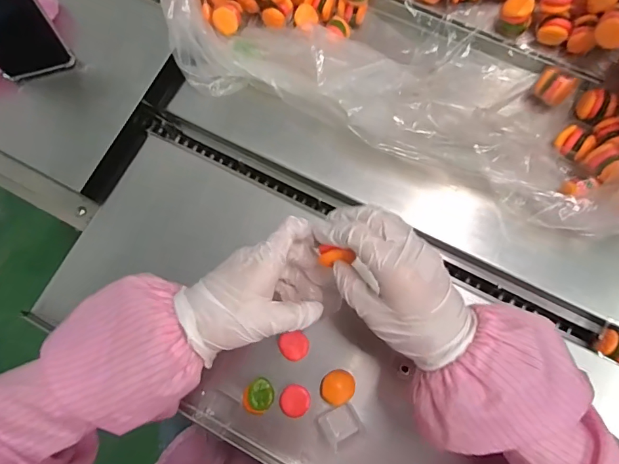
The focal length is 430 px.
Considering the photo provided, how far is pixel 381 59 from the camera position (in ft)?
1.393

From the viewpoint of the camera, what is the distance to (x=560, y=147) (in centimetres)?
44.7

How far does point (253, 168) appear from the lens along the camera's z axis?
20.10 inches

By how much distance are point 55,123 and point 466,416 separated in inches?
19.63

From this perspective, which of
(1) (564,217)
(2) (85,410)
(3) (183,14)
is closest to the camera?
(2) (85,410)

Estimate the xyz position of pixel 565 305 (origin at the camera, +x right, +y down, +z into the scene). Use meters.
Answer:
(0.261, 0.075, 0.437)

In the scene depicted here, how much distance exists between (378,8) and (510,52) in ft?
0.523

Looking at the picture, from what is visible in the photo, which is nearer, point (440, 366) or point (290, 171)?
point (440, 366)

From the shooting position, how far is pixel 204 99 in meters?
0.498

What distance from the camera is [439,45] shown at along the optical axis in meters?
0.489

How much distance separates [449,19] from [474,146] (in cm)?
18.1

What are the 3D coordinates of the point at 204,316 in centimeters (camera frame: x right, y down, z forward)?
(-7.2, 5.8, 29.4)

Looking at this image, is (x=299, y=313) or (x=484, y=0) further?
(x=484, y=0)

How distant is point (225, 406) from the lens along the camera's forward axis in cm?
41.9

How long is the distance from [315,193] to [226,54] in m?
0.184

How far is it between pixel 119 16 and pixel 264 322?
489 mm

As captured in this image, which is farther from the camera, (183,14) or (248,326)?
(183,14)

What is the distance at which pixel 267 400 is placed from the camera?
1.316 ft

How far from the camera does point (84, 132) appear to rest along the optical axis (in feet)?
1.659

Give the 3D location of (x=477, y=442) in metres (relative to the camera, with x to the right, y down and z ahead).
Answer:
(0.107, 0.134, 0.273)

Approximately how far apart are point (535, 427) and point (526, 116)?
1.104ft

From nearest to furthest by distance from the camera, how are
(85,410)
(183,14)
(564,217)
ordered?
(85,410) → (564,217) → (183,14)

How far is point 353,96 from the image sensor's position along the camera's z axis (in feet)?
1.415
